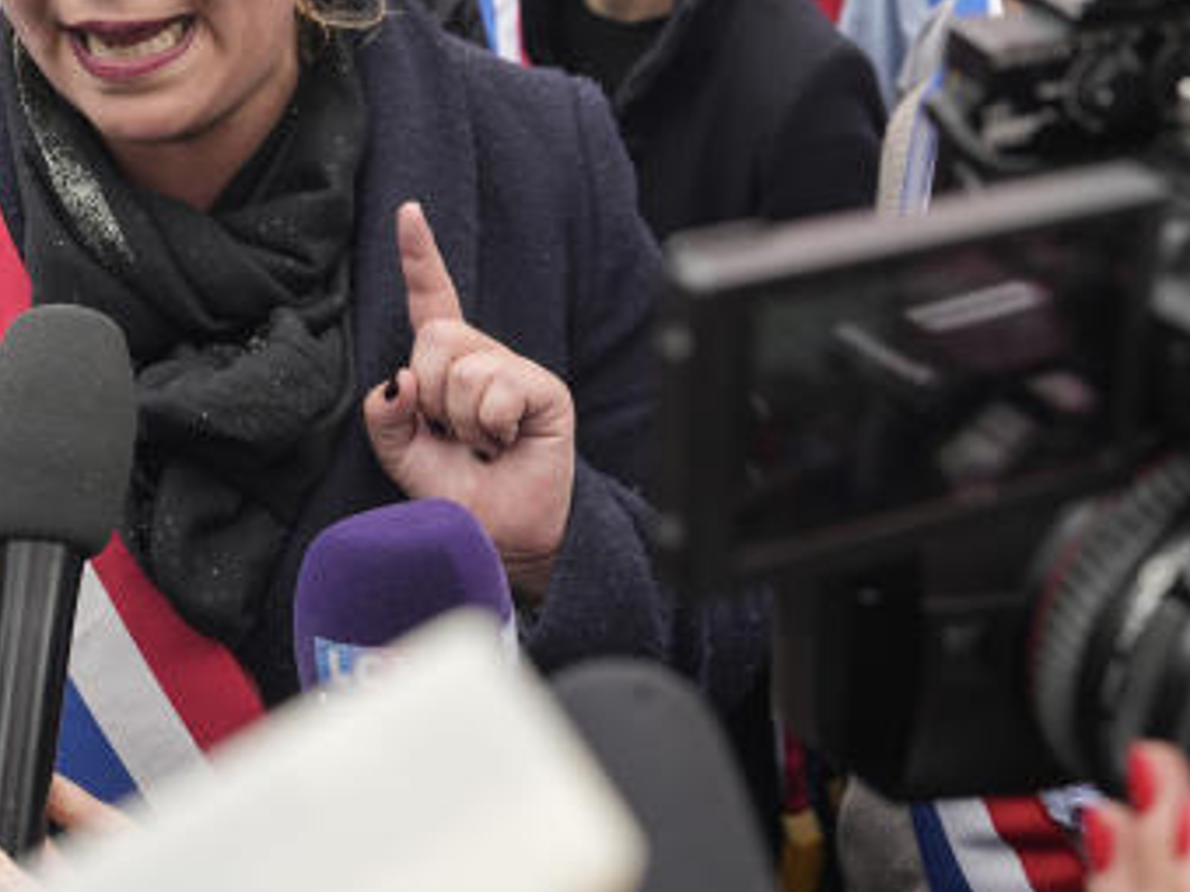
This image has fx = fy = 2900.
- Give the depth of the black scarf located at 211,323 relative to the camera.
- 110.8 centimeters
